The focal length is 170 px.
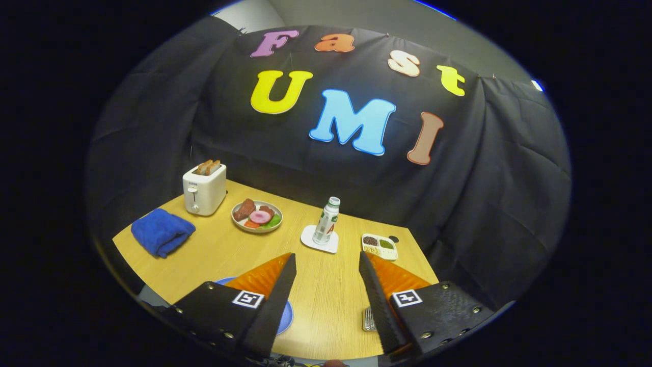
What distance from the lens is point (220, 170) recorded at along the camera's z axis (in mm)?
572

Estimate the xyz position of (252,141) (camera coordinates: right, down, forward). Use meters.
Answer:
(-0.390, -0.283, 0.753)

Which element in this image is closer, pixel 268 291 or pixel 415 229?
pixel 268 291

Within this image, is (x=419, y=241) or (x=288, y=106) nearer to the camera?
(x=288, y=106)

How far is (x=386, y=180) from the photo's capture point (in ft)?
2.504

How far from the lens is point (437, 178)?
712 mm

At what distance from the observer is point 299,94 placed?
2.120ft

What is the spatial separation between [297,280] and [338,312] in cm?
15.1

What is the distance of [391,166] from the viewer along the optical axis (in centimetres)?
73.5

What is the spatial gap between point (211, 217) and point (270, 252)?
0.955 ft

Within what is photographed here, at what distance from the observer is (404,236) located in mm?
766

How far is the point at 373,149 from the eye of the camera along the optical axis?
2.350ft

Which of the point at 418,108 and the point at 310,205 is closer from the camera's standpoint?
the point at 418,108

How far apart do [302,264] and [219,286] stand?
17.27 inches

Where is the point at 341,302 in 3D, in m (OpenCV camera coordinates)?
(0.031, 0.336, 0.341)

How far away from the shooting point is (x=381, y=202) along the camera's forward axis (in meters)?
0.810

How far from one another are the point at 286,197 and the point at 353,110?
0.589 meters
